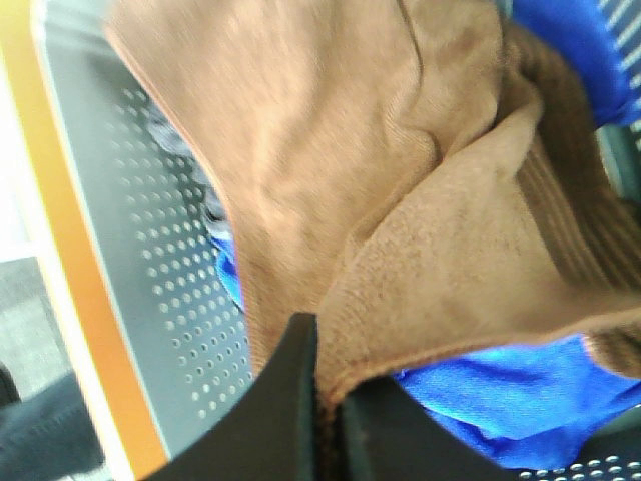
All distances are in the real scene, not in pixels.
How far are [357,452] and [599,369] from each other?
0.244m

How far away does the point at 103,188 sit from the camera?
0.264 metres

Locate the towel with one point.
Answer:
(401, 199)

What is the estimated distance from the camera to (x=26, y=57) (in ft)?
0.813

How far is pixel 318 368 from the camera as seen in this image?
91mm

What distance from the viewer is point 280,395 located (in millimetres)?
81

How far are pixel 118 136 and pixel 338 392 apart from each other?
247 mm

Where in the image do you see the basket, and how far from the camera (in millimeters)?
[169, 291], 281 millimeters

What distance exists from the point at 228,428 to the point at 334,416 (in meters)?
0.019

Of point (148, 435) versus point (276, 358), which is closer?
point (276, 358)

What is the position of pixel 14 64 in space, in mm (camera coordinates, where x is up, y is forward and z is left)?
(75, 242, 147)

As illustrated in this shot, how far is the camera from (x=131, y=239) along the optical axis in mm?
270

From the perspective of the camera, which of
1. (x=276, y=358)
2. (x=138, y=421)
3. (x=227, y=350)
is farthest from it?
(x=227, y=350)

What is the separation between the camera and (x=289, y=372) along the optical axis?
88 millimetres

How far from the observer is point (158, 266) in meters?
0.281

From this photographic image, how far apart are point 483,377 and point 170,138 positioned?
0.755 feet

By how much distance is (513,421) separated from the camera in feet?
0.876

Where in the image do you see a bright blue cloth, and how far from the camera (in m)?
(501,389), 0.271 m

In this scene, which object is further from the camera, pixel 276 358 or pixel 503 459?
pixel 503 459

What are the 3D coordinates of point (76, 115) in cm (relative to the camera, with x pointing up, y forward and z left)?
(5.4, 26.3, 12.8)
